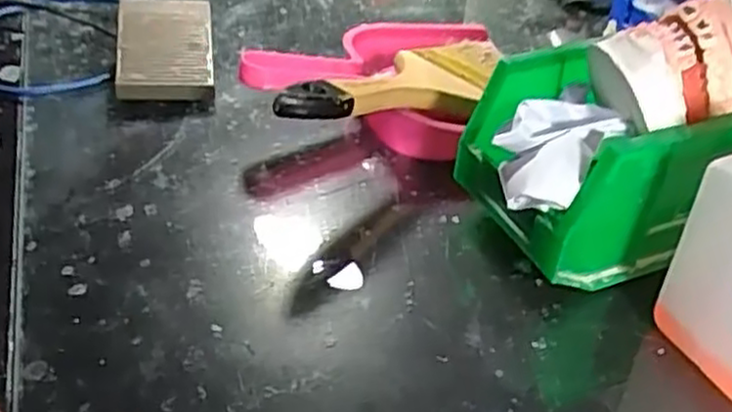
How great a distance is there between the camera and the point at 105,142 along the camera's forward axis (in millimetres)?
504

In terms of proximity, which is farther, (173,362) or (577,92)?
(577,92)

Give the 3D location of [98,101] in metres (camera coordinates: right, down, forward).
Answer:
(-0.191, -0.073, 0.546)

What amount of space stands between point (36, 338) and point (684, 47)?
0.332 m

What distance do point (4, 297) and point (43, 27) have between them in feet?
1.120

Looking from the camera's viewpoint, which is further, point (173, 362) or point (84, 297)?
point (84, 297)

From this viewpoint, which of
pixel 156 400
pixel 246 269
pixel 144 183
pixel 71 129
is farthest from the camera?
pixel 71 129

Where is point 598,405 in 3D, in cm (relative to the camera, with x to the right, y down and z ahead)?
(10.4, 8.9, 33.0)

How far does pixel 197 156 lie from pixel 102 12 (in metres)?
0.253

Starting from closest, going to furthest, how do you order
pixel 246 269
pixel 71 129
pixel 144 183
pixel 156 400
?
pixel 156 400, pixel 246 269, pixel 144 183, pixel 71 129

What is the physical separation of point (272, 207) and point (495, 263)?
0.135m

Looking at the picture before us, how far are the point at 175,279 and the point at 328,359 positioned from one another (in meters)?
0.100

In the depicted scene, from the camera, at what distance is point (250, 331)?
0.366m

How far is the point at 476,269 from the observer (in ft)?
1.325

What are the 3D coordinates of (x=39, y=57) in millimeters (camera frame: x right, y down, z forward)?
(-264, -118, 623)

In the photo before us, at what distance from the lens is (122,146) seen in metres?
0.500

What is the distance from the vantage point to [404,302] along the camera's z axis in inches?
15.03

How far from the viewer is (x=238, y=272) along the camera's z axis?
15.72 inches

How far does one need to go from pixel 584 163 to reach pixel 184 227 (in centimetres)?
22.0

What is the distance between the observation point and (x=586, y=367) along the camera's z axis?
348 mm

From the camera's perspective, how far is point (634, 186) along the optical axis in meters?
0.357

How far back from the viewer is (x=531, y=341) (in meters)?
0.361

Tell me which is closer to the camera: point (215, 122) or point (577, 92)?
point (577, 92)
